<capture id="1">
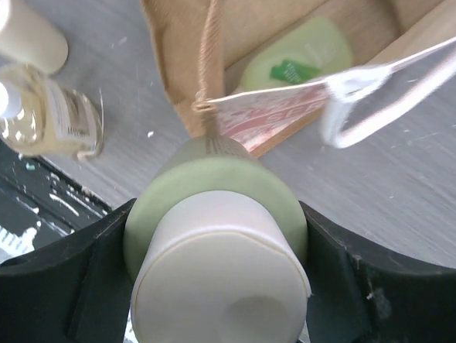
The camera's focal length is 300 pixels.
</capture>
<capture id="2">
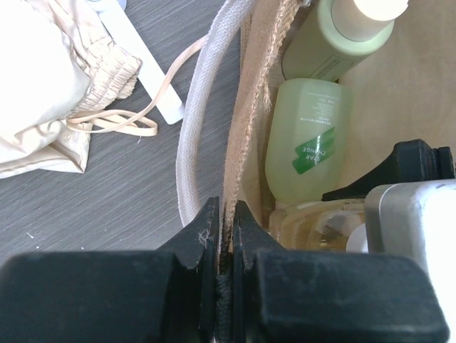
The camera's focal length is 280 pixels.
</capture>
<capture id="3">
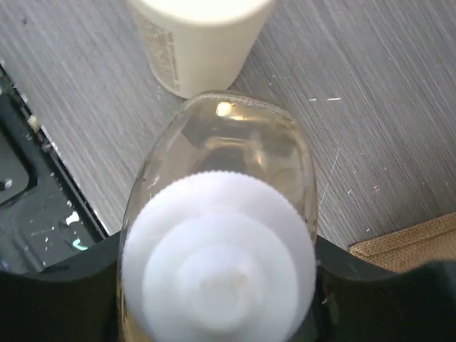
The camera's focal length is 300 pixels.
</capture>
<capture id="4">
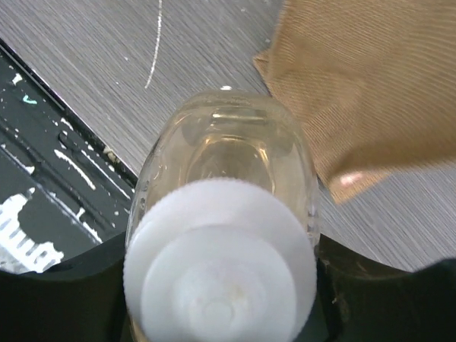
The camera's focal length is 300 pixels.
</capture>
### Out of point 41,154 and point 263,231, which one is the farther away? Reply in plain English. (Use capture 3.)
Probably point 41,154.

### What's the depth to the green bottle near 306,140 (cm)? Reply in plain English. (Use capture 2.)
29 cm from the camera.

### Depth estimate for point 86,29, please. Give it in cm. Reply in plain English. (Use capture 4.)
It's about 26 cm away.

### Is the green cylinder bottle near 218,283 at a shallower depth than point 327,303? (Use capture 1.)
Yep

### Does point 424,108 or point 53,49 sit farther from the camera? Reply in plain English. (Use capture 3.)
Point 424,108, it's more distant.

